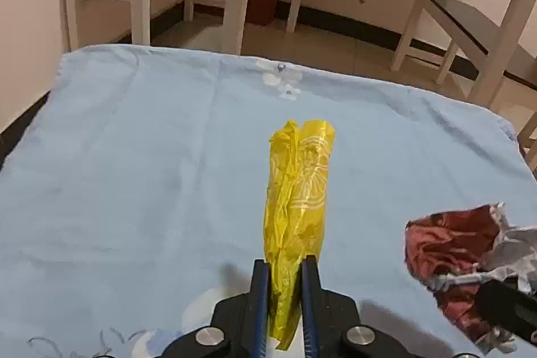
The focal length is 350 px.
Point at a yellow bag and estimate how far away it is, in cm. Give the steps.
Pixel: (300, 153)
Edge pixels: (264, 231), (322, 237)
Size in pixels = sqrt((322 - 264)^2 + (237 - 231)^2) = 58 px
True size ≈ 2.2 cm
Distance = focal length * true size / size in pixels = 350 * 2.2 / 58 = 13.3 cm
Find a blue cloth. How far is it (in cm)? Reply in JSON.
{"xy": [122, 217], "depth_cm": 21.1}
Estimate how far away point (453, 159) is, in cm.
32.2
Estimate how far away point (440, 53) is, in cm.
173.4
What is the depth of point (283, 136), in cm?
15.4
